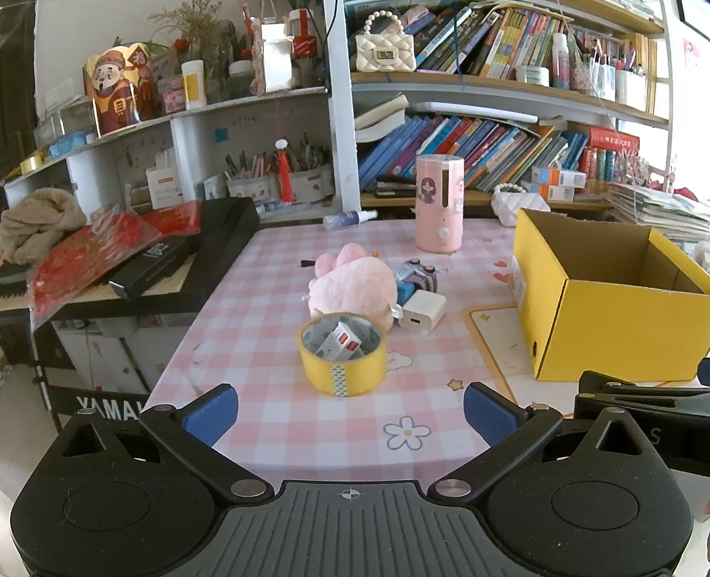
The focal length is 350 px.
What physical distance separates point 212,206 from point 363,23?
1.824 feet

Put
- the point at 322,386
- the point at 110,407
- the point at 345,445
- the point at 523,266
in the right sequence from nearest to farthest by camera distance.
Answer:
1. the point at 345,445
2. the point at 322,386
3. the point at 523,266
4. the point at 110,407

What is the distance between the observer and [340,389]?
0.328 m

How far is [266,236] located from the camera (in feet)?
2.458

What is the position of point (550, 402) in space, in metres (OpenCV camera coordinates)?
(0.197, 0.113, 0.298)

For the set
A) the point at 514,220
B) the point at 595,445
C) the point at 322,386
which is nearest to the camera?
the point at 595,445

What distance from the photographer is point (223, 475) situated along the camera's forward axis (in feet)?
0.200

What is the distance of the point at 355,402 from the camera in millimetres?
325

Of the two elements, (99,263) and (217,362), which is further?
(99,263)

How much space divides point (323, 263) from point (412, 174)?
449mm

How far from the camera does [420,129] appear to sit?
2.550 feet

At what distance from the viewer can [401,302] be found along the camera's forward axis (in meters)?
0.431

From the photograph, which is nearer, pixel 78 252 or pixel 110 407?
pixel 78 252

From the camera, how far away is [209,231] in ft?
2.193

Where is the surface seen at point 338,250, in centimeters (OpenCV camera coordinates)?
(-3.1, -7.2, 65.5)

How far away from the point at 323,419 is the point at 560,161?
35.45 inches

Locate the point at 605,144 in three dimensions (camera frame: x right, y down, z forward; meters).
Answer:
(0.737, -0.434, 0.772)

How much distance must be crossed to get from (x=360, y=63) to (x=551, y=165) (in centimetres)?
56.4

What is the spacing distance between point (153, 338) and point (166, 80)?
2.711 ft

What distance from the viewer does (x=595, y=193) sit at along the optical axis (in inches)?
32.33

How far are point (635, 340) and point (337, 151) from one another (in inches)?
25.72

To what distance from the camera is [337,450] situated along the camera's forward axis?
0.908 feet

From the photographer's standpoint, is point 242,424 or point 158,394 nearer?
point 242,424
